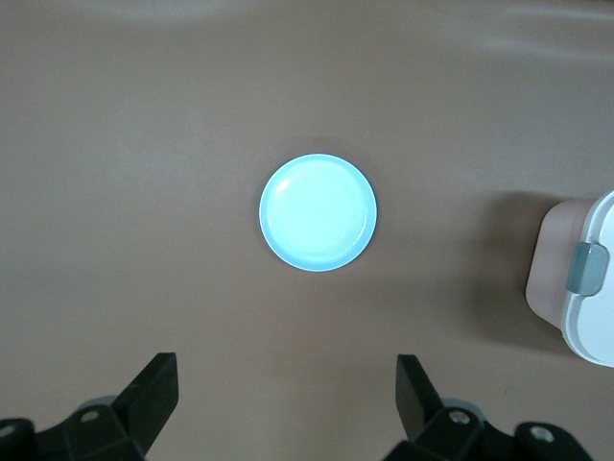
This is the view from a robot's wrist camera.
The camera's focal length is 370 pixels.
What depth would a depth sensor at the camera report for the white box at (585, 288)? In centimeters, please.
45.7 cm.

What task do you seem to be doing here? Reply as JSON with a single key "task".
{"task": "possibly reaching toward the items on the surface, with nothing held yet"}

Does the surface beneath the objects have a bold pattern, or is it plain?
Plain, with soft shiny reflections

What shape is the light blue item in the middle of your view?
Round, like a disc

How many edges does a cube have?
A cube has 12 edges.

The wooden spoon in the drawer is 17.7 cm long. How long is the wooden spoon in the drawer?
The wooden spoon in the drawer is 17.7 cm long.

